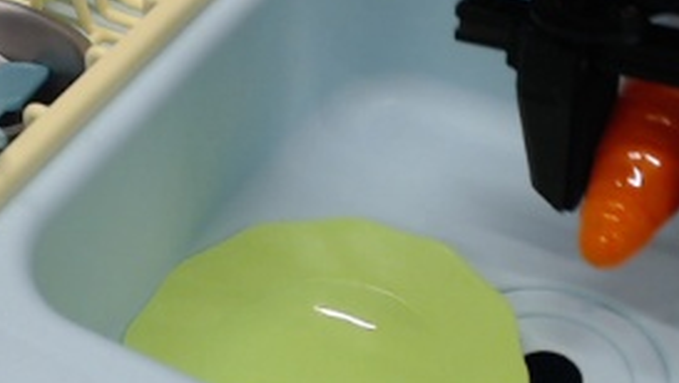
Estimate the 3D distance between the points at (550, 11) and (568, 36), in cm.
0.7
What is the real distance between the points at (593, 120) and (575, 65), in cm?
3.0
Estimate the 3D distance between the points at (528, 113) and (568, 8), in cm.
2.7
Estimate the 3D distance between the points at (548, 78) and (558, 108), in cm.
0.8
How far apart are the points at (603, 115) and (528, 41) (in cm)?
4.2
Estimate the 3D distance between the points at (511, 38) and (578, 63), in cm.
2.1
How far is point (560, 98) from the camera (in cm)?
35.2
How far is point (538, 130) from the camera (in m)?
0.361
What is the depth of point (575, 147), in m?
0.364
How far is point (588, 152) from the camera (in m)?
0.376
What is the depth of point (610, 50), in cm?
34.9
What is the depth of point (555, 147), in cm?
36.2
